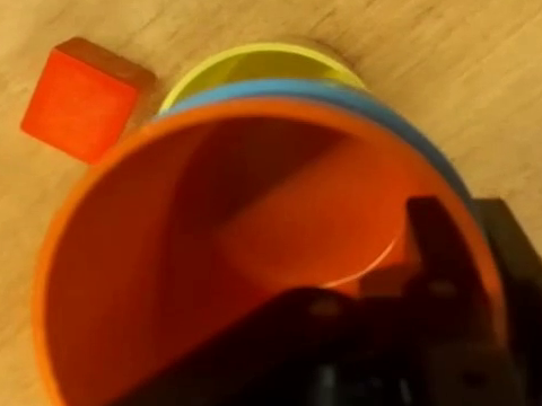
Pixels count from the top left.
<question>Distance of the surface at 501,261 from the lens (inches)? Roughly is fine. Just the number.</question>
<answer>6</answer>
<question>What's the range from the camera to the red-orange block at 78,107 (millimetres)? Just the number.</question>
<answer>318</answer>
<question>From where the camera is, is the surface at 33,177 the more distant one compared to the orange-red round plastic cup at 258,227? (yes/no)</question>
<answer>Yes.</answer>
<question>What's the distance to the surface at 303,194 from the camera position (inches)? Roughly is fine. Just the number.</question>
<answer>9</answer>
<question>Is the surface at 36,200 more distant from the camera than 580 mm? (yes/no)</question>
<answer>No.</answer>
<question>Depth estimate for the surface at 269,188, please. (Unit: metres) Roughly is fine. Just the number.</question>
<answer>0.22</answer>
